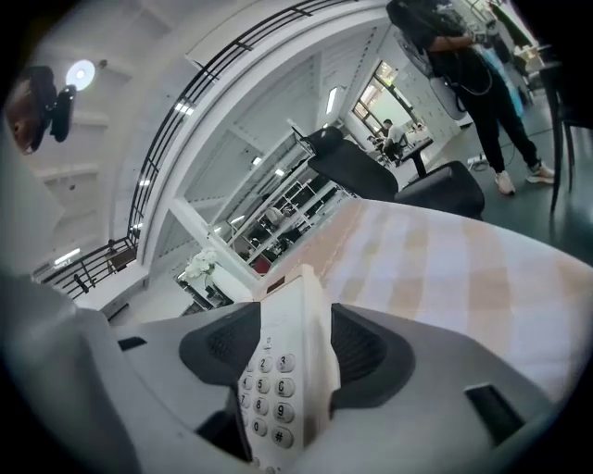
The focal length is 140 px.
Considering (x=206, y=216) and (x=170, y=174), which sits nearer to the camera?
(x=170, y=174)

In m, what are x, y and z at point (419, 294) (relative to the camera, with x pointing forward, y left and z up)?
(0.091, -0.107, -0.051)

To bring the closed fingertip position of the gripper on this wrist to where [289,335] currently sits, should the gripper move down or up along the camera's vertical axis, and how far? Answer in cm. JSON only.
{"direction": "down", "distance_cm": 3.6}

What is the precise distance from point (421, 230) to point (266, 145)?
4.048m

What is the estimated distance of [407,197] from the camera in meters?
0.426

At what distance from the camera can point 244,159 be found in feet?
10.352

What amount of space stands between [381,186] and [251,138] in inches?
106.63

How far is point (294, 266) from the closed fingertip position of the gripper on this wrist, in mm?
309

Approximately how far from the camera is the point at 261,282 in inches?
21.70

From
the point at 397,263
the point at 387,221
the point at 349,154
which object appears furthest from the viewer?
the point at 349,154

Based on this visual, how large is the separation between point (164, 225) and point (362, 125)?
644.9cm

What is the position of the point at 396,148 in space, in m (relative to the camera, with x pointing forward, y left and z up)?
(2.906, -2.721, 2.331)

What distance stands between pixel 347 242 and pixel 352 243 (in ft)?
0.064

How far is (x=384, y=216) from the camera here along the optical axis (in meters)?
0.224

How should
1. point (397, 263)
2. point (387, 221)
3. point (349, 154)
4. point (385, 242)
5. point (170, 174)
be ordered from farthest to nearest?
point (170, 174) > point (349, 154) > point (387, 221) > point (385, 242) > point (397, 263)

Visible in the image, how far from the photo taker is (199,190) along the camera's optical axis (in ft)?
8.976

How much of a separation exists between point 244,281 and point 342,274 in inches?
88.57

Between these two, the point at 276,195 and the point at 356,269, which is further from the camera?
the point at 276,195

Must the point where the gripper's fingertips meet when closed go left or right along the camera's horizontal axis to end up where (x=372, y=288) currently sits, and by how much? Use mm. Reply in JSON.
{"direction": "right", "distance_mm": 95}

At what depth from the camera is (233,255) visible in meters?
2.150

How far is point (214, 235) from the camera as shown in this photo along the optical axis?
2.073 m

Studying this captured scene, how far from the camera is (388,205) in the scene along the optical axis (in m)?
0.236

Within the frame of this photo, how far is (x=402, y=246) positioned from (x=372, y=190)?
62.8 cm

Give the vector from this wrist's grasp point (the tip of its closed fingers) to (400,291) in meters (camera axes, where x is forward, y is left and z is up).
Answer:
(0.002, -0.107, 0.000)

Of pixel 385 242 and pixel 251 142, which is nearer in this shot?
pixel 385 242

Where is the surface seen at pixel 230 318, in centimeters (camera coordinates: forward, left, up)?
(6.7, 3.6, -4.7)

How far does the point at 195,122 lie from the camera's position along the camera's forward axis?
4.320ft
